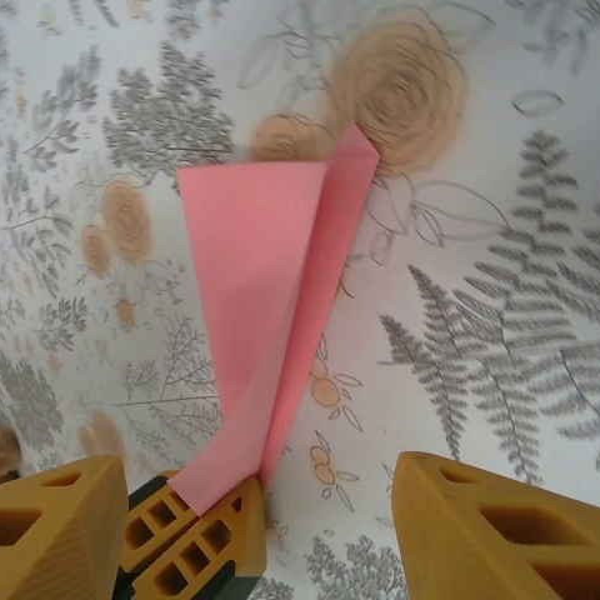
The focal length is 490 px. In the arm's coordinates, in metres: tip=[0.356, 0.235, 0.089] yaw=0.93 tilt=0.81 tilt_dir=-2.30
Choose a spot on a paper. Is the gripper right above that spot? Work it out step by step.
Paper: at (271, 225)
Going straight down, the gripper lands at: (443, 350)
Offset right in the image: about -0.061 m
Offset up in the image: about 0.027 m
Image right, in the arm's axes = (cos(yaw), sin(yaw)) = (cos(0.93), sin(0.93)) = (0.598, 0.802)
Image up, in the arm's axes = (-sin(yaw), cos(yaw)) = (-0.802, 0.598)
Move = offset right * image right + offset up * image up = -0.061 * (0.598, 0.802) + 0.027 * (-0.802, 0.598) = (-0.058, -0.033) m
New position = tip + move = (0.356, 0.235) + (-0.058, -0.033) = (0.298, 0.202) m
Length of the move = sqrt((-0.058)^2 + (-0.033)^2) = 0.067 m
Lined up (within 0.02 m)? 0.067 >= 0.02, so no
